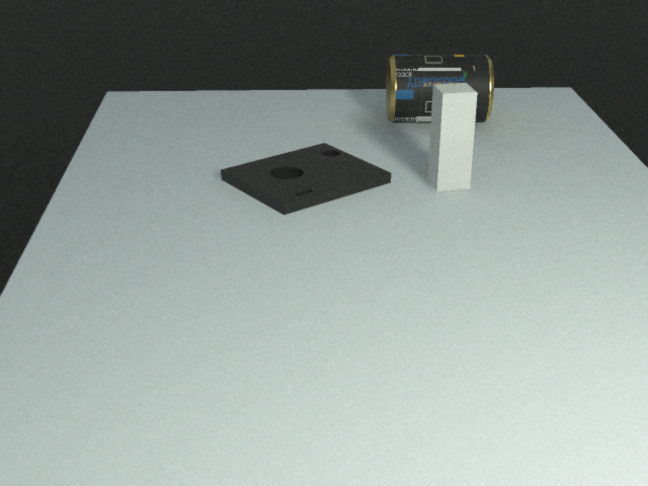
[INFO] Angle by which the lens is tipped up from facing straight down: 64°
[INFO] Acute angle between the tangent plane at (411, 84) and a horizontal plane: 66°
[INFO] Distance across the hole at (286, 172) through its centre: 3 centimeters
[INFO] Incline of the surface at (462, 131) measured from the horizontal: 90°
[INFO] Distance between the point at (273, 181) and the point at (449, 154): 16 centimeters
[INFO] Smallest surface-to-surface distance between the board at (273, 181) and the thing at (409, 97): 10 centimeters
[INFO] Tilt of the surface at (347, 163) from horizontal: 0°
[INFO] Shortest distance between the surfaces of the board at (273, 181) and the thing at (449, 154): 4 centimeters
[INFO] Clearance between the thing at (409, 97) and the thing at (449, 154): 13 centimeters
